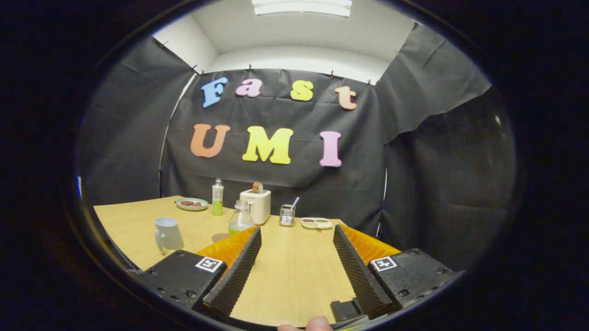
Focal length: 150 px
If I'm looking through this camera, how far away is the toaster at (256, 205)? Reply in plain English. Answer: Measured from the camera, the toaster at (256, 205) is 65.7 cm away.
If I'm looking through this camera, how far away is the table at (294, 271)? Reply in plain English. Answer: Measured from the camera, the table at (294, 271) is 28.2 cm away.
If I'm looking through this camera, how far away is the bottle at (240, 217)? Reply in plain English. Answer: Measured from the camera, the bottle at (240, 217) is 30.1 cm away.
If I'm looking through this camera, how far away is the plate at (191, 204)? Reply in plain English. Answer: Measured from the camera, the plate at (191, 204) is 67.6 cm away.
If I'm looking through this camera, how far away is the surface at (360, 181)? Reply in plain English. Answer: Measured from the camera, the surface at (360, 181) is 96.4 cm away.
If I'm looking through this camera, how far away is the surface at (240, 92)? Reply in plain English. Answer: Measured from the camera, the surface at (240, 92) is 103.2 cm away.
